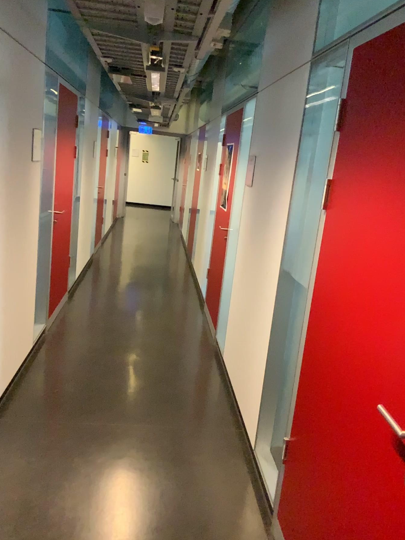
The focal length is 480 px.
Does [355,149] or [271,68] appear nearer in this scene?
[355,149]

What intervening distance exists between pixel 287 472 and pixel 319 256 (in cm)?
96

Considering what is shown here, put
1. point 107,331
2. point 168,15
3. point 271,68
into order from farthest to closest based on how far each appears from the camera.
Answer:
point 107,331 > point 271,68 > point 168,15

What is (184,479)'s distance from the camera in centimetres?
253

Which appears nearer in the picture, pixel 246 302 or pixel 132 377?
pixel 246 302

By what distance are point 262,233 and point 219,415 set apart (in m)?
1.23

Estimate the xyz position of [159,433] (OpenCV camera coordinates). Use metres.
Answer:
(-0.25, 0.98, 2.91)

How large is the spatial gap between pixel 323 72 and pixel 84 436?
2.33m

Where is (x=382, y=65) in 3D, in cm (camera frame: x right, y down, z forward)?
(57, -65, 151)

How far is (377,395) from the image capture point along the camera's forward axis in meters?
1.41

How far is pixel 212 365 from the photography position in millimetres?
3946

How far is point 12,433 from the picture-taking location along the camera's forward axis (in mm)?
2754

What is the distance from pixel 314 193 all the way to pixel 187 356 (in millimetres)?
2119

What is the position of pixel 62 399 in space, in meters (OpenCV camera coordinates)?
(-0.91, 0.84, 3.16)

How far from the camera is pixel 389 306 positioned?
1376 mm

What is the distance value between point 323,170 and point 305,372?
950 mm

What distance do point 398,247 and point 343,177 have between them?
0.52 m

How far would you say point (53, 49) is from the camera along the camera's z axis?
331 cm

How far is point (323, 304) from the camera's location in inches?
75.0

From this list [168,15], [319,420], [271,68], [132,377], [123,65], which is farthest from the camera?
[123,65]

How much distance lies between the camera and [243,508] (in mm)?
2356

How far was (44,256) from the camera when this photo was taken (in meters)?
3.85
